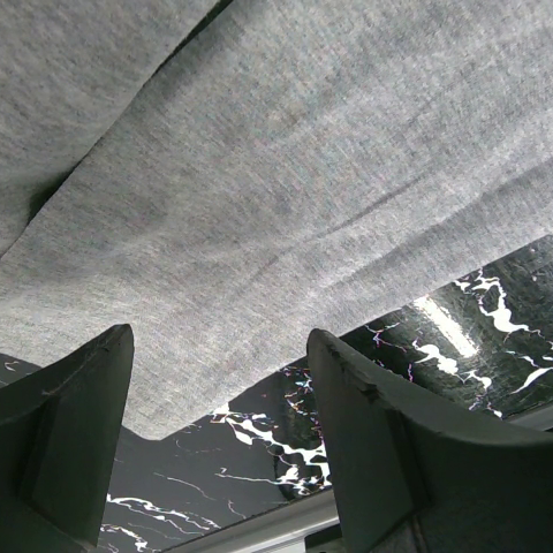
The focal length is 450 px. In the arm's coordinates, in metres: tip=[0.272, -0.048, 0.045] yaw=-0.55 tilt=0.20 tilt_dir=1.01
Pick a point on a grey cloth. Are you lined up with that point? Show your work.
Grey cloth: at (333, 156)
Going straight down, the gripper lands at: (221, 276)
Error right in the image ≈ 0.036 m
Error up in the image ≈ 0.050 m
Image right, in the arm's axes = (cos(yaw), sin(yaw)) = (cos(-0.55), sin(-0.55)) = (0.853, -0.523)
Image up, in the arm's axes = (-sin(yaw), cos(yaw)) = (0.523, 0.853)
Move = error right * image right + error up * image up = 0.036 * (0.853, -0.523) + 0.050 * (0.523, 0.853) = (0.057, 0.024) m
Target = tip + move = (0.272, -0.048) + (0.057, 0.024) = (0.329, -0.024) m
Distance to move = sqrt(0.057^2 + 0.024^2) = 0.062 m
Lined up (within 0.02 m)? 0.062 >= 0.02, so no
